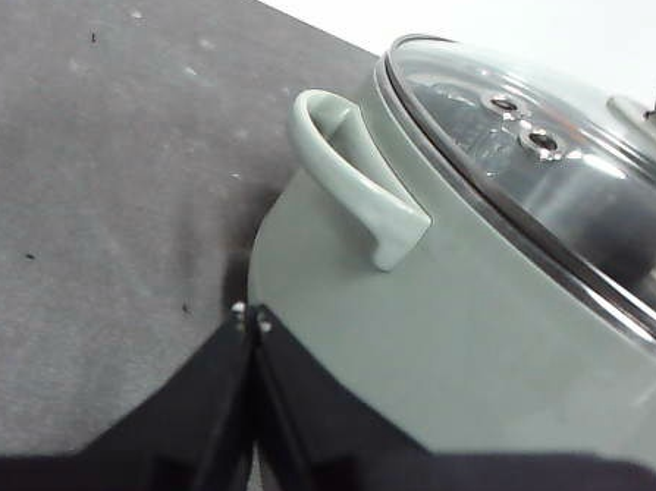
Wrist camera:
So is the pot near [483, 246] left of the fingers, or right of them?
1: left
2: right
2

Could you estimate how far the pot near [483, 246] is from the camera?
1: 36 centimetres
2: 20 centimetres
2

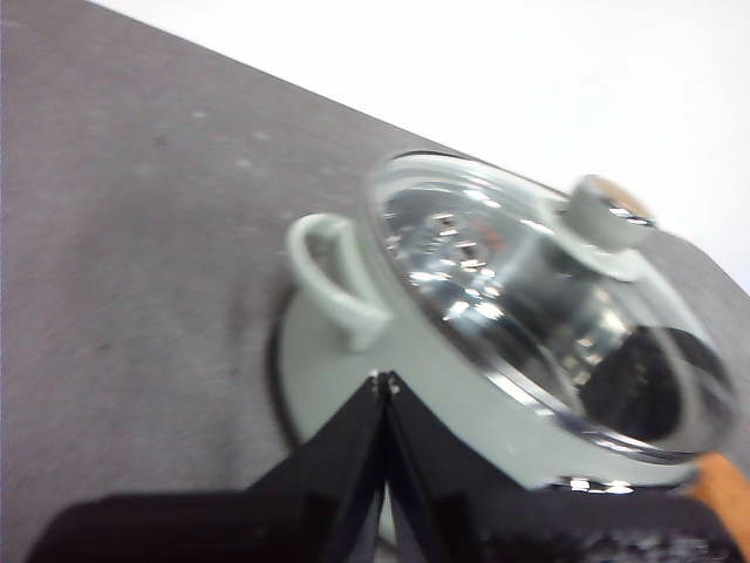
So is the knob near [602, 211] left of the fingers, or right of them?
1: right
2: left
1

Could you estimate how far the pot near [493, 245] is from the camera?
1: 4 centimetres
2: 8 centimetres
3: 40 centimetres
4: 18 centimetres
3

